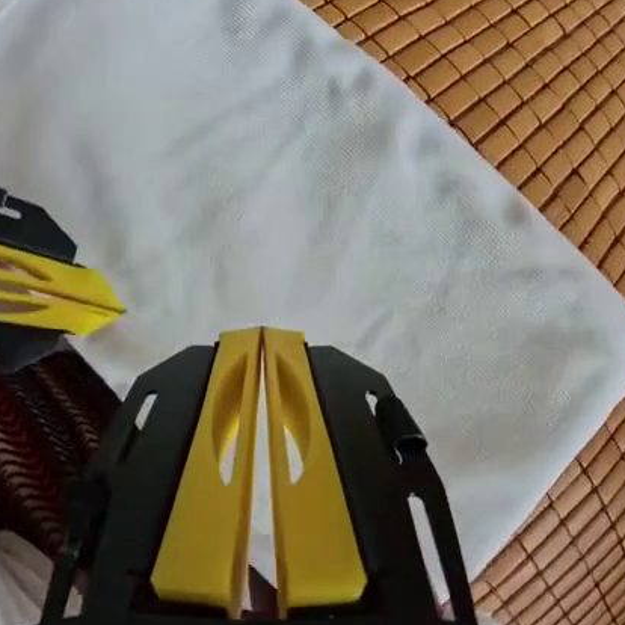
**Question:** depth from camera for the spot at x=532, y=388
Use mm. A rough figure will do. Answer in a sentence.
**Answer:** It's 266 mm away.

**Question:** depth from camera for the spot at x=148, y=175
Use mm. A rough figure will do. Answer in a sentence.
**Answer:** It's 223 mm away.

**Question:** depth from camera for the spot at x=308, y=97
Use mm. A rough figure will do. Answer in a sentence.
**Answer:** It's 241 mm away.

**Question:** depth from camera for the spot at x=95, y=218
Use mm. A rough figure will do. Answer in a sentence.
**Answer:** It's 221 mm away.

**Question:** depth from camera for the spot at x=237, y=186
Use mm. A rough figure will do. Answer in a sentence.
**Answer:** It's 233 mm away.

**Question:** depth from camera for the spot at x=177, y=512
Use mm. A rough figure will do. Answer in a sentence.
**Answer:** It's 65 mm away.

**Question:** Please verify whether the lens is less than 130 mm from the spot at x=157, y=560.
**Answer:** yes

